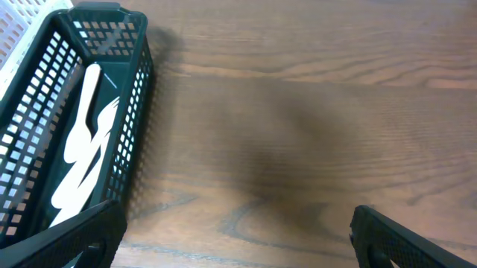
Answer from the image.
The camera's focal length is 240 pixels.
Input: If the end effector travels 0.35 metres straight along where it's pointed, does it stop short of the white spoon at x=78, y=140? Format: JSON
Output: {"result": false}
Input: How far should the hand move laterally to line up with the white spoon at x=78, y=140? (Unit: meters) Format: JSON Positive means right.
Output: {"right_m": -0.209}
